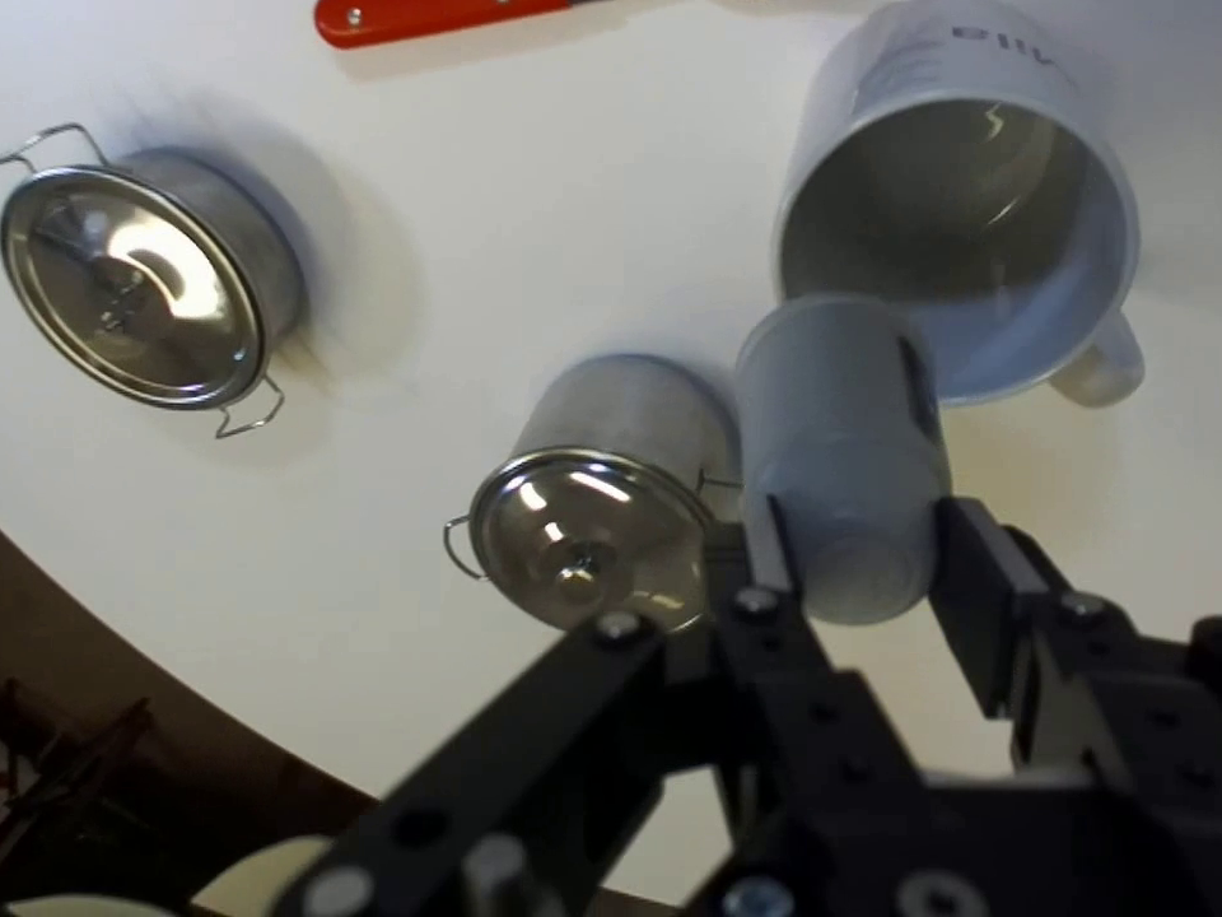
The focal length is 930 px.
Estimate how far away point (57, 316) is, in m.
0.349
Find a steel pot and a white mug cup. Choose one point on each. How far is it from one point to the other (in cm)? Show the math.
Steel pot: at (144, 252), depth ≈ 32.8 cm
White mug cup: at (959, 208), depth ≈ 28.7 cm
Difference in the image plane ≈ 27.4 cm
Depth difference = 32.8 − 28.7 = 4.1 cm
Total distance = √(difference in the image plane² + depth difference²) = √(27.4² + 4.1²) = 27.7 cm
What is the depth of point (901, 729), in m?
0.467
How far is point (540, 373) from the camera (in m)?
0.378
